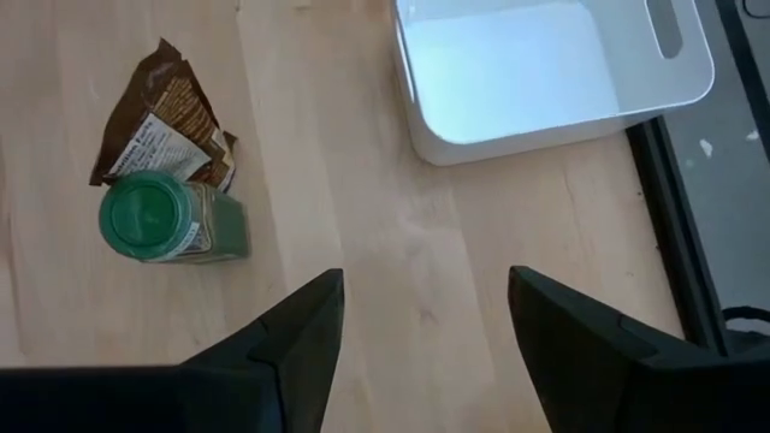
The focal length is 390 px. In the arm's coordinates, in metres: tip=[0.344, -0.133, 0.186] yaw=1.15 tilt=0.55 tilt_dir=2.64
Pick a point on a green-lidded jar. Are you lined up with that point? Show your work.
Green-lidded jar: at (170, 220)
Going straight down, the gripper lands at: (388, 288)
Gap right in the image ≈ -0.112 m
Gap up in the image ≈ 0.031 m
Image right, in the arm's axes = (cos(yaw), sin(yaw)) = (cos(1.15), sin(1.15)) = (0.408, 0.913)
Image up, in the arm's axes = (-sin(yaw), cos(yaw)) = (-0.913, 0.408)
Move = gap right * image right + gap up * image up = -0.112 * (0.408, 0.913) + 0.031 * (-0.913, 0.408) = (-0.074, -0.090) m
Target = tip + move = (0.344, -0.133) + (-0.074, -0.090) = (0.270, -0.223) m
Length of the move = sqrt((-0.074)^2 + (-0.090)^2) = 0.117 m
Lined up (within 0.02 m)? 0.117 >= 0.02, so no
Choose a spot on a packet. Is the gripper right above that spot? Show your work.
Packet: at (164, 137)
Going straight down, the gripper lands at: (388, 288)
Gap right in the image ≈ -0.129 m
Gap up in the image ≈ 0.080 m
Image right, in the arm's axes = (cos(yaw), sin(yaw)) = (cos(1.15), sin(1.15)) = (0.408, 0.913)
Image up, in the arm's axes = (-sin(yaw), cos(yaw)) = (-0.913, 0.408)
Move = gap right * image right + gap up * image up = -0.129 * (0.408, 0.913) + 0.080 * (-0.913, 0.408) = (-0.126, -0.085) m
Target = tip + move = (0.344, -0.133) + (-0.126, -0.085) = (0.218, -0.218) m
Length of the move = sqrt((-0.126)^2 + (-0.085)^2) = 0.152 m
Lined up (within 0.02 m)? 0.152 >= 0.02, so no
